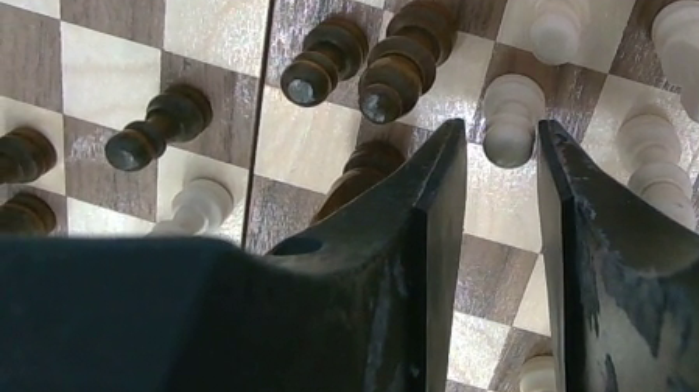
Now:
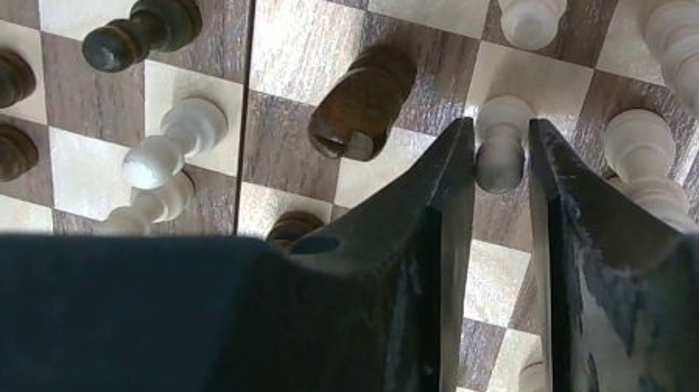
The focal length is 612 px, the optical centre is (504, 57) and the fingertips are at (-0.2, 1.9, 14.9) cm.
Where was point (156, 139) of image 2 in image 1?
[168, 224]
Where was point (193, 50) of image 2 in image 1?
[203, 138]
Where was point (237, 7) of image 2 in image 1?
[245, 103]
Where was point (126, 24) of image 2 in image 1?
[144, 125]
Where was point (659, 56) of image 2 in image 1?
[628, 169]
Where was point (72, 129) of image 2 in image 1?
[88, 201]
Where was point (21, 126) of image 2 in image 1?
[41, 196]
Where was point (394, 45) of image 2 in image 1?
[389, 142]
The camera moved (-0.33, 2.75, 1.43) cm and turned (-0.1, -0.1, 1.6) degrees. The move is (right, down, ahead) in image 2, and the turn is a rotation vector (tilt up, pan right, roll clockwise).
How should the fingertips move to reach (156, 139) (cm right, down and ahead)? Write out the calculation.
Same point in image 1: (168, 224)
Lens distortion: small
Without the rotation = (168, 224) rotated by (0.1, 0.1, -1.6) degrees = (174, 232)
Parallax in y = 232 − 139 = 93 px
Pixels from centre = 232 − 57 = 175 px
Depth = (focal length × move down − pixels from centre × move ahead) ÷ parallax = (612 × 2.75 − 175 × 1.43) ÷ 93 = (1683 − 250.25) ÷ 93 = 1432.75 ÷ 93 = 15.4 cm
Right of the camera = (x − centre x) × depth ÷ focal length = (156 − 504) × 15.4 ÷ 612 = -8.8 cm
Down from the camera = (y − centre y) × depth ÷ focal length = (139 − 57) × 15.4 ÷ 612 = 2.1 cm
Offset = (right, down, depth) − fingertips = (-8.8, 2.1, 15.4) − (-0.2, 1.9, 14.9) = (-8.6, 0.2, 0.5) cm
Would closing now pinch that exact spot? no
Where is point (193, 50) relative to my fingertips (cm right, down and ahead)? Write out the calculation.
Same point in image 1: (203, 138)
Lens distortion: small
Without the rotation = (203, 138) rotated by (0.1, 0.1, -1.6) degrees = (207, 145)
Parallax in y = 145 − 50 = 95 px
Pixels from centre = 145 − 57 = 88 px
Depth = (focal length × move down − pixels from centre × move ahead) ÷ parallax = (612 × 2.75 − 88 × 1.43) ÷ 95 = (1683 − 125.84) ÷ 95 = 1557.16 ÷ 95 = 16.4 cm
Right of the camera = (x − centre x) × depth ÷ focal length = (193 − 504) × 16.4 ÷ 612 = -8.3 cm
Down from the camera = (y − centre y) × depth ÷ focal length = (50 − 57) × 16.4 ÷ 612 = -0.2 cm
Offset = (right, down, depth) − fingertips = (-8.3, -0.2, 16.4) − (-0.2, 1.9, 14.9) = (-8.1, -2.1, 1.5) cm
Would closing now pinch that exact spot? no
